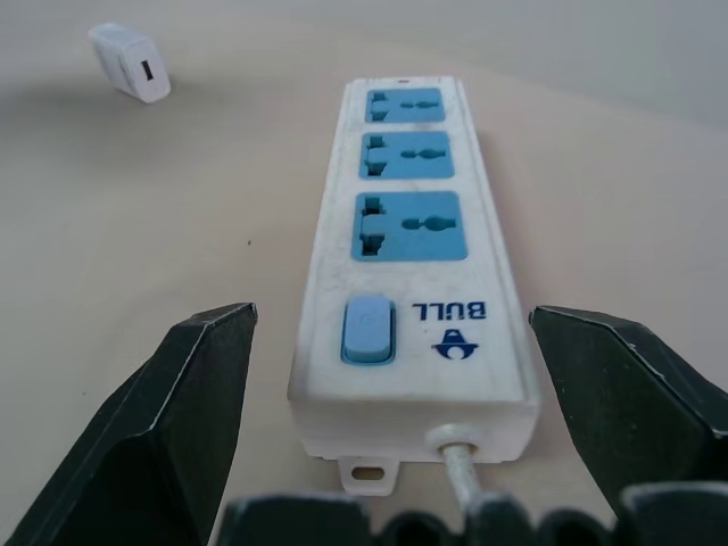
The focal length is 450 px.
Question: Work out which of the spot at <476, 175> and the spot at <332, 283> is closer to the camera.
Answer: That's the spot at <332, 283>.

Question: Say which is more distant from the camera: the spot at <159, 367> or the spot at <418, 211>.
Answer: My answer is the spot at <418, 211>.

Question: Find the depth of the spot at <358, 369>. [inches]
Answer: 4.2in from the camera.

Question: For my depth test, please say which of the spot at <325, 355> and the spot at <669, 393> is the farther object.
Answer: The spot at <325, 355> is the more distant one.

